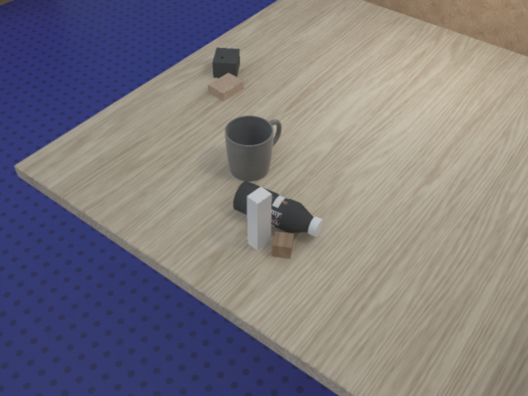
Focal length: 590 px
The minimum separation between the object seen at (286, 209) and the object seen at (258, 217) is 0.011 m.
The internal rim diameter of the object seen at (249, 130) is 0.080 m.
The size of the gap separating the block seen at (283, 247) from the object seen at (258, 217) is 0.007 m.
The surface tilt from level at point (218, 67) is 89°.
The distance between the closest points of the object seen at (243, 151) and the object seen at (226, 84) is 0.172 m.
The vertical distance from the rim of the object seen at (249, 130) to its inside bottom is 0.081 m.
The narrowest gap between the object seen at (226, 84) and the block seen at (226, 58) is 0.007 m.
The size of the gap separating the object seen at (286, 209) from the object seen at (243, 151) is 0.035 m.
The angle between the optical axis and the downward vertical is 45°.
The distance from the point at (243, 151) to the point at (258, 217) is 0.157 m.
